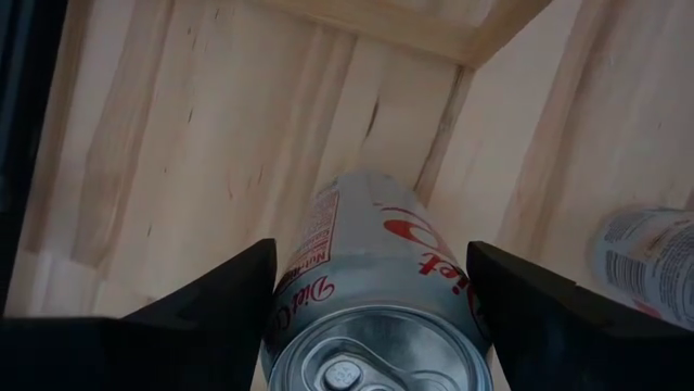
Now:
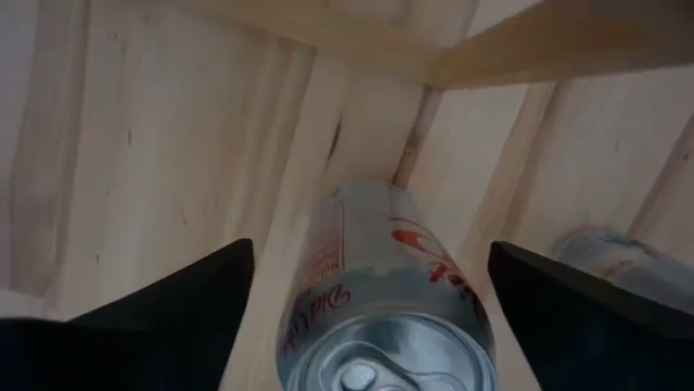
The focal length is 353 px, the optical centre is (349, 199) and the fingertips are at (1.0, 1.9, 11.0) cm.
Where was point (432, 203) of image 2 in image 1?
[464, 188]
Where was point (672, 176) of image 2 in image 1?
out of view
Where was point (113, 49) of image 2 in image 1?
[186, 41]
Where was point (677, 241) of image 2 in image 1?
out of view
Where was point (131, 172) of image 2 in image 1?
[189, 149]
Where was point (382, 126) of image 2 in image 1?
[416, 107]
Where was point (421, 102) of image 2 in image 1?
[453, 84]
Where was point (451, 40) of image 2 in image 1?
[480, 19]
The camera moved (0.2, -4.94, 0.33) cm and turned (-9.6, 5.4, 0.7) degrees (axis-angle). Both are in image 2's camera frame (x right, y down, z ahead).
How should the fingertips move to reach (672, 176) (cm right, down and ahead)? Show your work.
In image 1: out of view, so can't triangulate
Estimated depth: about 20.3 cm
Right of the camera: about 18.9 cm
Down from the camera: about -1.3 cm
From the fingertips = (right, down, depth) - fingertips = (18.9, -1.3, 20.3) - (1.0, 1.9, 11.0) = (17.9, -3.2, 9.3) cm
Would closing now pinch that exact spot? no
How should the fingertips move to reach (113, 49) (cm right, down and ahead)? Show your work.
In image 1: (186, 41)
Lens distortion: small
Corrected for the turn = (186, 41) rotated by (9.6, -5.4, -0.7) degrees = (122, -45)
Disparity in y = -45 - 49 = -94 px
Pixels from centre = -45 - 199 = -244 px
Depth = (focal length * move down - pixels from centre * move ahead) / disparity = (353 * (-4.94) - (-244) * 0.33) / (-94) = (-1743.82 - (-80.52)) / (-94) = -1663.3 / (-94) = 17.7 cm
Right of the camera: about -12.0 cm
Down from the camera: about -7.6 cm
From the fingertips = (right, down, depth) - fingertips = (-12.0, -7.6, 17.7) - (1.0, 1.9, 11.0) = (-13.0, -9.5, 6.7) cm
Would closing now pinch that exact spot? no
